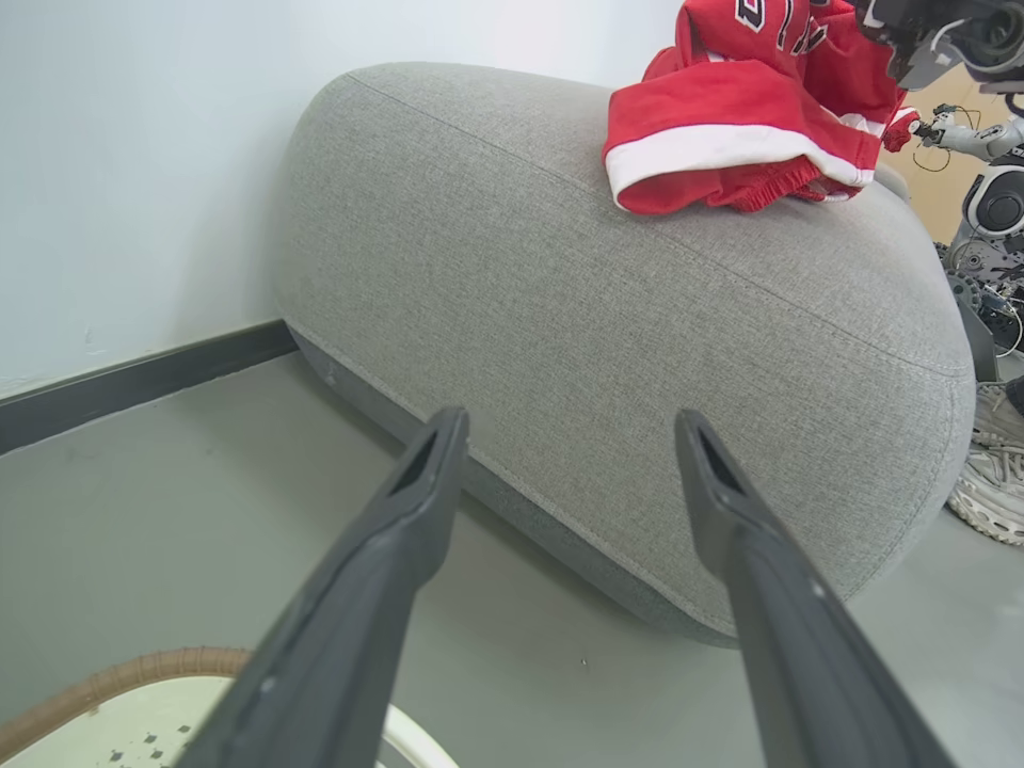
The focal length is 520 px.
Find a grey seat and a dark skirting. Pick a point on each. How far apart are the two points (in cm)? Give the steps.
Grey seat: pixel (628, 319), depth ≈ 31.4 cm
Dark skirting: pixel (72, 401), depth ≈ 42.2 cm
Gap in the image plane ≈ 46.3 cm
Depth gap = 42.2 - 31.4 = 10.8 cm
Straight-line distance = √(gap in the image plane² + depth gap²) = √(46.3² + 10.8²) = 47.5 cm
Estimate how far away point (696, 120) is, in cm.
28.7
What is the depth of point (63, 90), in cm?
31.6
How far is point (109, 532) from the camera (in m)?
0.375
